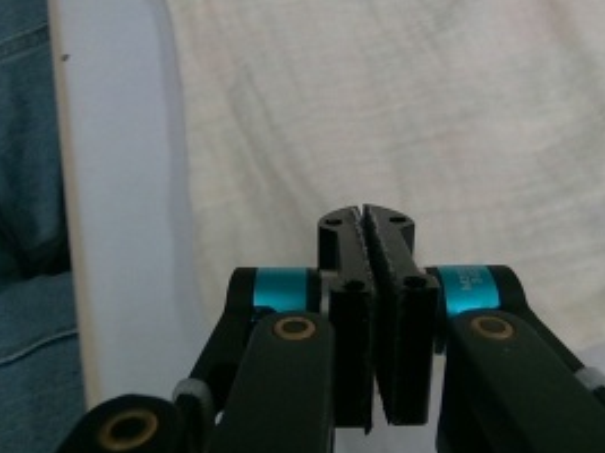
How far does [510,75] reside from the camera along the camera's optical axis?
0.165m

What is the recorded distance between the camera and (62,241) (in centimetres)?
34.5

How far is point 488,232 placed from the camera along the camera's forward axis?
5.58 inches

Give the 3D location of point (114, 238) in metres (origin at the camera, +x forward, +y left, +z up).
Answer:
(0.153, 0.058, -0.004)

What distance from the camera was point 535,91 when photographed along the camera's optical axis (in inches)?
6.35

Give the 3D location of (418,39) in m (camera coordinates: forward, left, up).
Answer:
(0.175, -0.041, 0.067)

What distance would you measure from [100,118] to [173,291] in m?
0.072

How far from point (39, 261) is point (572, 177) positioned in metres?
0.331

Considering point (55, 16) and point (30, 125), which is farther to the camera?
point (30, 125)

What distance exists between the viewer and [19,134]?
0.313 meters

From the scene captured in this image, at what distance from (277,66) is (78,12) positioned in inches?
3.52

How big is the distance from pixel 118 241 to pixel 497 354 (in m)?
0.121

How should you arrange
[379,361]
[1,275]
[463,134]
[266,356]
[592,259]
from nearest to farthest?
[266,356]
[379,361]
[592,259]
[463,134]
[1,275]

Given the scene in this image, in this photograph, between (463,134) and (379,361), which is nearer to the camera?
(379,361)

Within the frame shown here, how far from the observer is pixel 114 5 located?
198 millimetres

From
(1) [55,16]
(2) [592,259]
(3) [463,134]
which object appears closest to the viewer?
(2) [592,259]

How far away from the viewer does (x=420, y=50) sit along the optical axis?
6.82 inches

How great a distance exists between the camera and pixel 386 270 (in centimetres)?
8.5

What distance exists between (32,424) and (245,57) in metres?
0.175

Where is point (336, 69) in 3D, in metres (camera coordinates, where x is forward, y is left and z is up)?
(0.173, -0.012, 0.055)

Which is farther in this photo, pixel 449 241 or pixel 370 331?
pixel 449 241

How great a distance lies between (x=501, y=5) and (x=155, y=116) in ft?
0.431

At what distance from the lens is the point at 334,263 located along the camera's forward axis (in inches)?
3.78
